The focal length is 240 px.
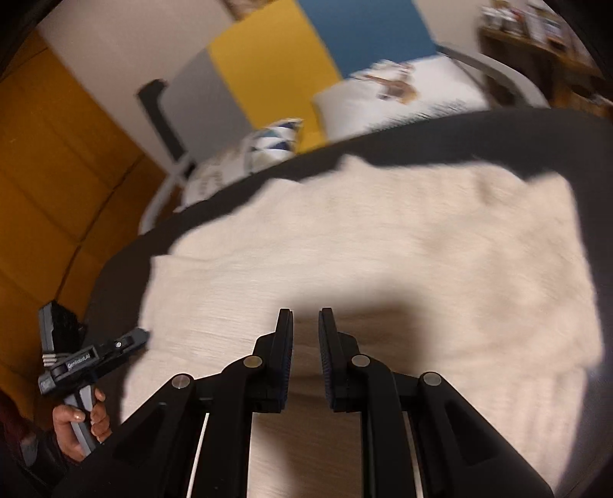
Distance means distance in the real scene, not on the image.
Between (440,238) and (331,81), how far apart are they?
2.495ft

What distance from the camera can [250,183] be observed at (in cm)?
36.2

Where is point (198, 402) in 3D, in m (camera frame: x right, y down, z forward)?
(-0.035, 0.048, 0.062)

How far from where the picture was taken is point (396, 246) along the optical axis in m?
0.168

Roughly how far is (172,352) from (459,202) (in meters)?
0.310

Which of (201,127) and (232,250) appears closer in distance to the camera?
(232,250)

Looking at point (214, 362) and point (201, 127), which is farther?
point (201, 127)

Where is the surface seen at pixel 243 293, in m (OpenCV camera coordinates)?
(-0.051, 0.032, 0.200)

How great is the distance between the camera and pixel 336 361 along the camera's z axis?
0.255 ft

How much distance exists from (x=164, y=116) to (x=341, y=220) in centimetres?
118.5

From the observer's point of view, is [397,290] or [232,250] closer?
[397,290]

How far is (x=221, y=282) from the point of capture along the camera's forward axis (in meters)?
0.225

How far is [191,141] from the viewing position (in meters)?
0.923

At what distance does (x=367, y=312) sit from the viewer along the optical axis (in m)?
0.152

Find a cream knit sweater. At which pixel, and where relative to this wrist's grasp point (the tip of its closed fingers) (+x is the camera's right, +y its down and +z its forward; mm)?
(383,249), offset (61, -42, 43)

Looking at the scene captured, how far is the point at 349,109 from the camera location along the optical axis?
1.791ft

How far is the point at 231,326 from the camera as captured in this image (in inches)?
7.37

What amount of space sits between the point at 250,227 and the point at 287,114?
699mm
